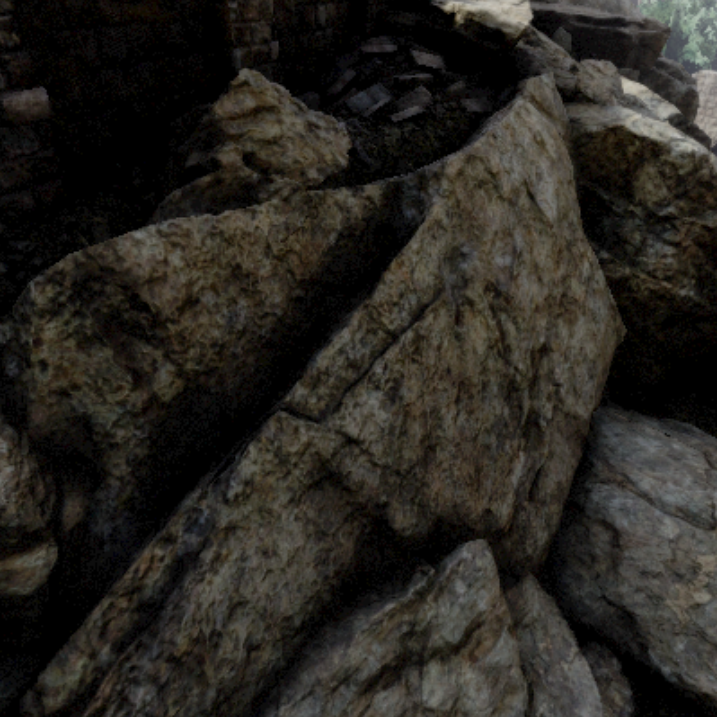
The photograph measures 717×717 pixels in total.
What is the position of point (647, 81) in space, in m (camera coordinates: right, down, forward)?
(11.10, -10.63, 20.36)

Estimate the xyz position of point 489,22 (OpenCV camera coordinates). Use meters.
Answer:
(2.98, -7.63, 12.30)

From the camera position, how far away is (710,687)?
8379mm

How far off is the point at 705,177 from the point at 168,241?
41.5 ft

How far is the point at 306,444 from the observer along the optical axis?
624cm

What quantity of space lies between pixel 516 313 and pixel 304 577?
5.17 metres

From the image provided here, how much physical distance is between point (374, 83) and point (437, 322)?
6.58m

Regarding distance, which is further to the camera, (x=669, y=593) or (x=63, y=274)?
(x=669, y=593)

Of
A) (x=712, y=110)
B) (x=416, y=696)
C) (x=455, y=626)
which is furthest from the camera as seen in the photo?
(x=712, y=110)

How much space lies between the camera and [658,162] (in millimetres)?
12640

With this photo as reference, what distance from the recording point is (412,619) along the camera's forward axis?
664cm

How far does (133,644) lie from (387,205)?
6.05m

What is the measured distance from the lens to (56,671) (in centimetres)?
478

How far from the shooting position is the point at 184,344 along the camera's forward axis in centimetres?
602

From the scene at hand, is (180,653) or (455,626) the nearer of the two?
(180,653)

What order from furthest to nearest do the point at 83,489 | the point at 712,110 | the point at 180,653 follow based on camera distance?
the point at 712,110, the point at 83,489, the point at 180,653

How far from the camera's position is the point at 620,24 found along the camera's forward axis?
62.3ft

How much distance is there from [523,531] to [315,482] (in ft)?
14.0

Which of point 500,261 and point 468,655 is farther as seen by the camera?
point 500,261

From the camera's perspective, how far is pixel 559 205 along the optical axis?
10.7 m

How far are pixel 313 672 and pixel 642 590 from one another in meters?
6.19

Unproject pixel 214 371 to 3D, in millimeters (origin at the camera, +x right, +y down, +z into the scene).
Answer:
(-1509, 112, 6376)

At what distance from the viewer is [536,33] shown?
16.1 m
